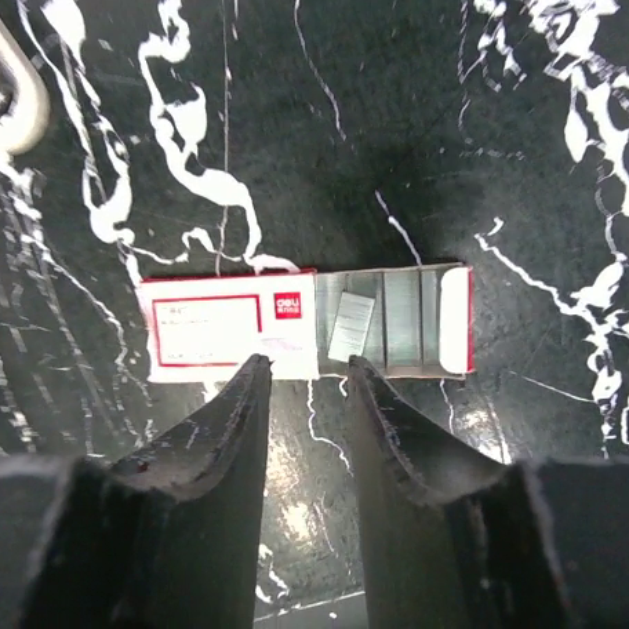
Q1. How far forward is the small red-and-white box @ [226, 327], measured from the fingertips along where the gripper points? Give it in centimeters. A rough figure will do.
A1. 4 centimeters

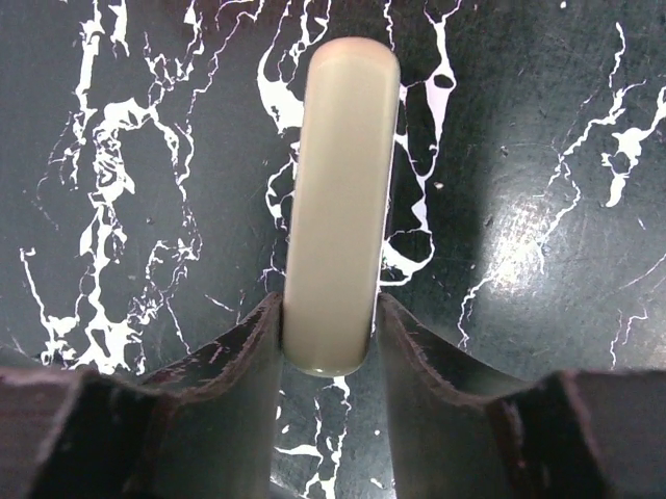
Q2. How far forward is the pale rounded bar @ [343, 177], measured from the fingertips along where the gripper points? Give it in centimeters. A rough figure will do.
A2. 2 centimeters

